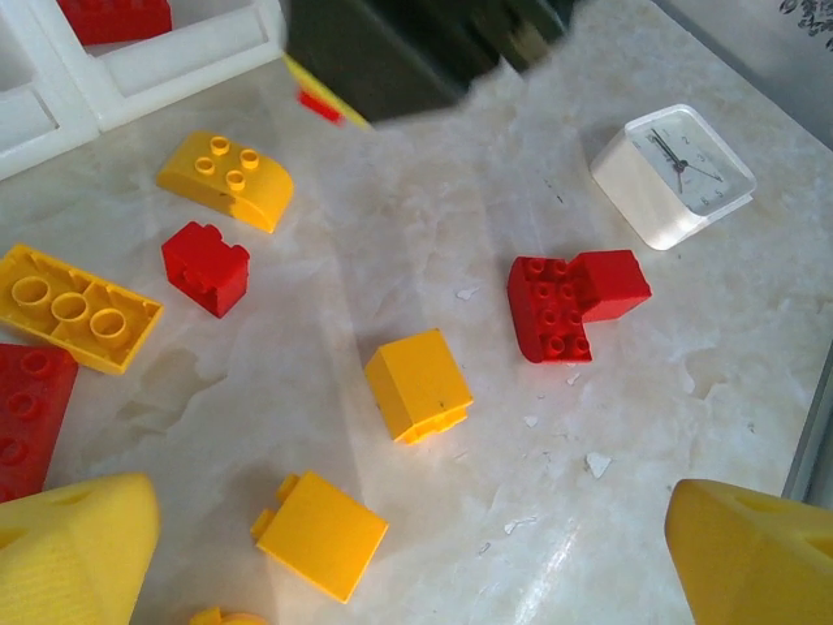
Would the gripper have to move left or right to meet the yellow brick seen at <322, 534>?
left

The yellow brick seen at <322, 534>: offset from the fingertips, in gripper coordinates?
Left 1.3 in, down 3.2 in, forward 2.5 in

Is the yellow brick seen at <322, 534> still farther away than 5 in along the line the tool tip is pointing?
No

